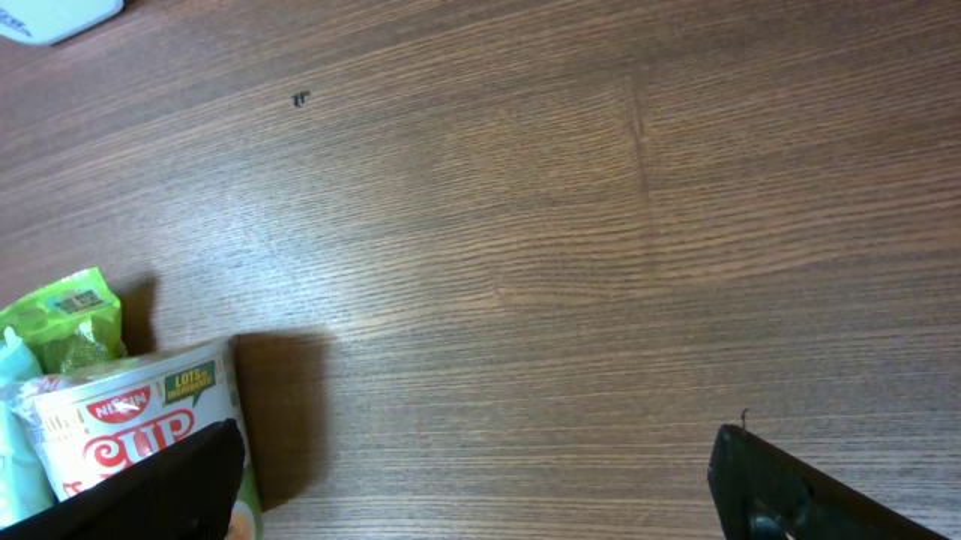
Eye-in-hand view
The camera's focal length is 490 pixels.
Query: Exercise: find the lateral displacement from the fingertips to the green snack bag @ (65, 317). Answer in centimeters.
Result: left 24 cm
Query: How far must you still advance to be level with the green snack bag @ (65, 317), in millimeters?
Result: 172 mm
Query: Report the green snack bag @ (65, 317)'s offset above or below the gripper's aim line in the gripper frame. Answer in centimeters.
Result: down 7 cm
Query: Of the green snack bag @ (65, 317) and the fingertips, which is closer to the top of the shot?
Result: the green snack bag @ (65, 317)
